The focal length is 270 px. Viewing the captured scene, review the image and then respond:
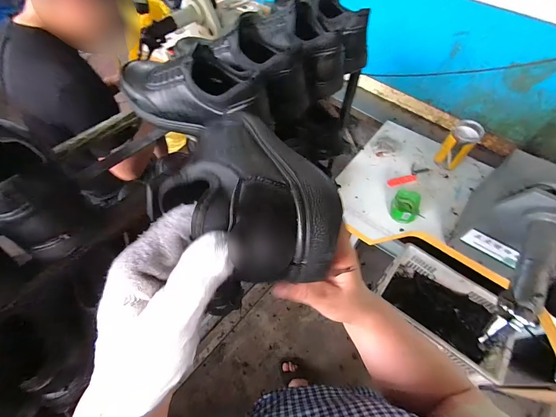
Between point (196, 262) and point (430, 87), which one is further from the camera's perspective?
point (430, 87)

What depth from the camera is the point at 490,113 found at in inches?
45.55

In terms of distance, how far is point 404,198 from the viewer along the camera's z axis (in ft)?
2.943

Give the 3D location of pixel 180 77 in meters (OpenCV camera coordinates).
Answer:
(-0.133, -0.178, 0.368)

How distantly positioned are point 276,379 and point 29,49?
156.3 centimetres

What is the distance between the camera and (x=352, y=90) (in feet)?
2.247

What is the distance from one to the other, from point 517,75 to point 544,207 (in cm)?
73.6

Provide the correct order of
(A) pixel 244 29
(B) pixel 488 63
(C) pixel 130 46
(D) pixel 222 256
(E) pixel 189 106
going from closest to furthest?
(D) pixel 222 256 < (E) pixel 189 106 < (A) pixel 244 29 < (C) pixel 130 46 < (B) pixel 488 63

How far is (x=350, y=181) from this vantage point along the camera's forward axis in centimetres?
99.3

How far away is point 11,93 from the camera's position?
0.749m

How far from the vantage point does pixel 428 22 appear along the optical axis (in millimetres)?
1182

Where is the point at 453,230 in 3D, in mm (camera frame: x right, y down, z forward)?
(571, 72, 881)

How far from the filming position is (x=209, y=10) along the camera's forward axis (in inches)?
43.03

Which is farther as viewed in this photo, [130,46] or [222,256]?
[130,46]

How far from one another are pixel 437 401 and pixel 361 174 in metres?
0.801

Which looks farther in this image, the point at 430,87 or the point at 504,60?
the point at 430,87

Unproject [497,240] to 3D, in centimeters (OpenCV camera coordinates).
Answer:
(58.6, 8.4, 72.2)

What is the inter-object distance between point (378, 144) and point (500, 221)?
1.753 feet

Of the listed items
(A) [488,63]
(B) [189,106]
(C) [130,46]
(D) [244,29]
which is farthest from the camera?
(A) [488,63]

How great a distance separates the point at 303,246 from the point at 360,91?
57.23 inches

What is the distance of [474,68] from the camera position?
3.696ft

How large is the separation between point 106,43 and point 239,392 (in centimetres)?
156.5

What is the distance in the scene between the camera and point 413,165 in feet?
3.484
